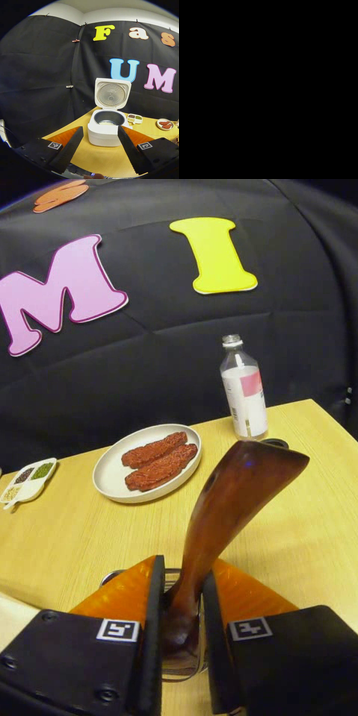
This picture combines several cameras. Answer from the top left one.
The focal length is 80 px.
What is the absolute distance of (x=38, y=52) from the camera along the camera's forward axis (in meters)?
0.61

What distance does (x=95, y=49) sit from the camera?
849mm

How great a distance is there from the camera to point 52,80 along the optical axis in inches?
33.18

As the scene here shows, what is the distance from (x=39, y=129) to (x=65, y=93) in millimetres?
646

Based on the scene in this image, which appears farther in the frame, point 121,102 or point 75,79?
point 75,79

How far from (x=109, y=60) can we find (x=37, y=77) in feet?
2.64

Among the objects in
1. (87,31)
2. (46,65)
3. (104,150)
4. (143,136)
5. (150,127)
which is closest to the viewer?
(143,136)

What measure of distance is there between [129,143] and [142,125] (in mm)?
680

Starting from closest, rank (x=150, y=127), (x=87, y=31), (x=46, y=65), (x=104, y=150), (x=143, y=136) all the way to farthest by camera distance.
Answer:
(x=143, y=136) → (x=104, y=150) → (x=150, y=127) → (x=46, y=65) → (x=87, y=31)

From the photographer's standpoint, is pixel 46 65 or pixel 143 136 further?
pixel 46 65

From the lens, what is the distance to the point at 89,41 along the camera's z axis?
85.9 centimetres

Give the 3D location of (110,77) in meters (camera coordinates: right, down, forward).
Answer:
(0.234, -0.163, 0.865)

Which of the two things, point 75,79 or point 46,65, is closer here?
point 46,65

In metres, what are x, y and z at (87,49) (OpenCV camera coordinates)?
(-0.050, -0.591, 0.907)

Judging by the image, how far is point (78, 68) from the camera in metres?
1.02

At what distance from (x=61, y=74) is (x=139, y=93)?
0.93 meters

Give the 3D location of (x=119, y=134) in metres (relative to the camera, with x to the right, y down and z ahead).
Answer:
(0.053, 0.094, 0.116)

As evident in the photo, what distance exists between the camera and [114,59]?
78.9cm

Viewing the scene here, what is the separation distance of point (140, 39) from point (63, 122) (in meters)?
1.56

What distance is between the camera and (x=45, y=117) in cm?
80.0

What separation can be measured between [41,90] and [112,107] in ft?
2.38

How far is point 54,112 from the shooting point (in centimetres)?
91.3

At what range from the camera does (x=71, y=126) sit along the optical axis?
21.75 inches
